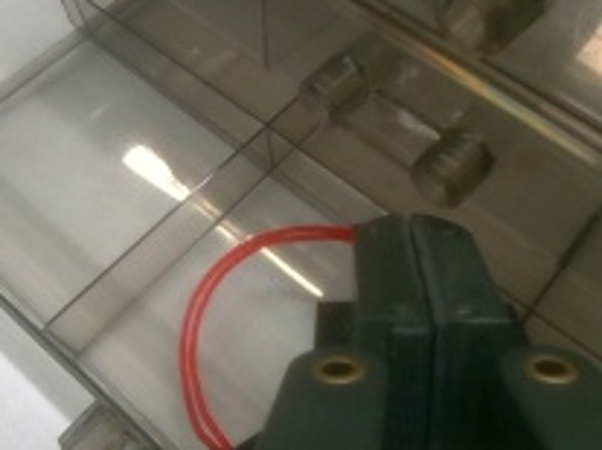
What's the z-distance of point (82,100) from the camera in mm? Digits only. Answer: 179
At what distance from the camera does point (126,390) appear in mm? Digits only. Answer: 139
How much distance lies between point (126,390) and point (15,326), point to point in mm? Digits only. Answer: 32
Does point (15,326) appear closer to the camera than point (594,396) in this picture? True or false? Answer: false
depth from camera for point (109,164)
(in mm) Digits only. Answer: 168
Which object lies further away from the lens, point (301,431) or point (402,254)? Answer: point (402,254)
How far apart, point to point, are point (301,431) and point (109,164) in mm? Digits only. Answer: 122
